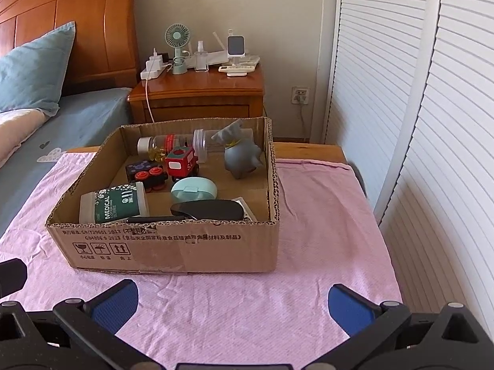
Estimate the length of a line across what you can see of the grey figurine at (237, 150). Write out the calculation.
Physical size ≈ 6.9 cm
Opposite edges: (224, 127), (250, 171)
Size in the image = √((250 - 224)² + (171 - 127)²) = 51 px
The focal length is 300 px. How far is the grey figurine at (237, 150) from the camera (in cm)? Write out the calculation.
Depth = focal length × physical size / size in the image = 300 × 6.9 / 51 = 40.6 cm
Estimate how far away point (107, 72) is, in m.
1.02
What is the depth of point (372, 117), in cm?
80.4
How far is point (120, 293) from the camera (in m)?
0.11
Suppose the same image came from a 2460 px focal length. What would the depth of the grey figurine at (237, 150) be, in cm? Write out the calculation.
Depth = focal length × physical size / size in the image = 2460 × 6.9 / 51 = 332.8 cm
